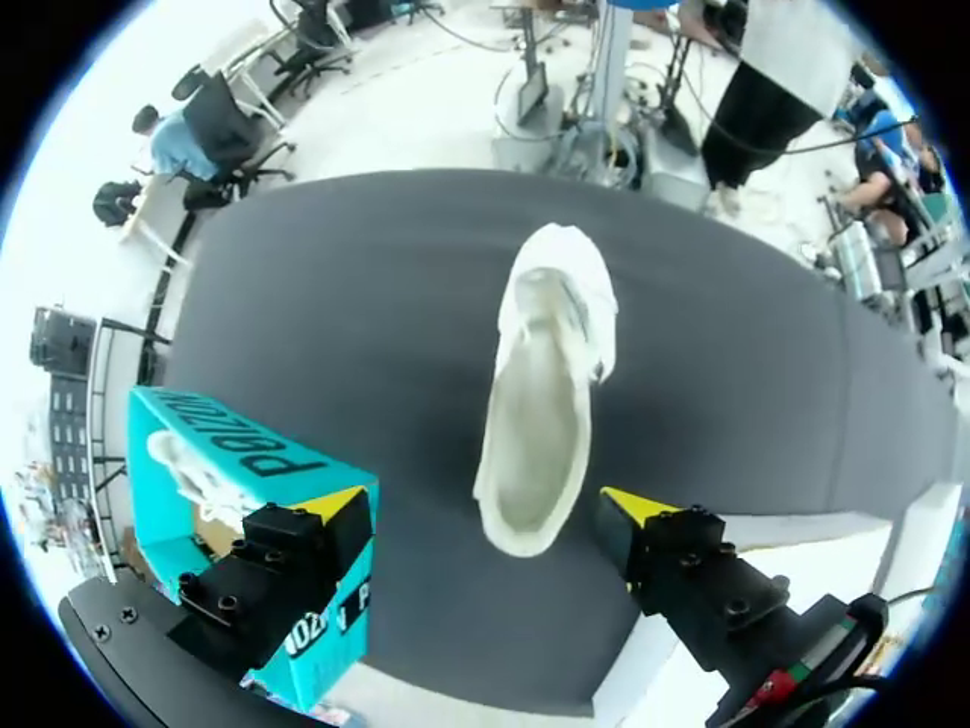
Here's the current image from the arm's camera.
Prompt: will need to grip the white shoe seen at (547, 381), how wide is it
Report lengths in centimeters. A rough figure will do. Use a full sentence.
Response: The white shoe seen at (547, 381) is approximately 7 cm in width.

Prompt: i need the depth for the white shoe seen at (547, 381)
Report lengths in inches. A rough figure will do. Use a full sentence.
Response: In this image, the depth of the white shoe seen at (547, 381) is roughly 8 in.

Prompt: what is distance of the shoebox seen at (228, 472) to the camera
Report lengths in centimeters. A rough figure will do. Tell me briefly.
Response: The shoebox seen at (228, 472) sits 18 cm from the camera.

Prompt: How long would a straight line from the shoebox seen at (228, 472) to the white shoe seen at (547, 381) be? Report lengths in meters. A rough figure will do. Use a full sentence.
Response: In the real scene, the shoebox seen at (228, 472) and the white shoe seen at (547, 381) are separated by 0.26 m, point to point.

